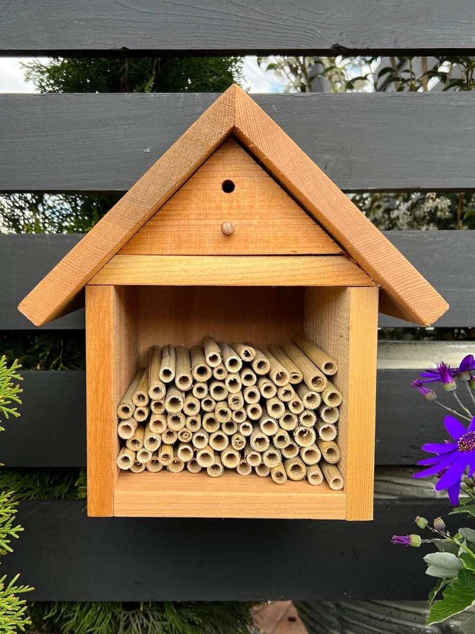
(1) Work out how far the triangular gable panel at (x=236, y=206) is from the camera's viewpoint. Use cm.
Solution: 36.5 cm
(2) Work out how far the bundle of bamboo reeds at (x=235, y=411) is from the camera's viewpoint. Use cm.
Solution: 38.5 cm
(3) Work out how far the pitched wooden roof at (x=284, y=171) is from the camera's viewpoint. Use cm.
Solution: 34.0 cm
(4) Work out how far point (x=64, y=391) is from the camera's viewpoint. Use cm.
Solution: 53.5 cm
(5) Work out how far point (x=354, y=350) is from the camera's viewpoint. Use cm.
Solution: 36.4 cm
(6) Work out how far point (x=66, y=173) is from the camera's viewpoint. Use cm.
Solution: 52.5 cm
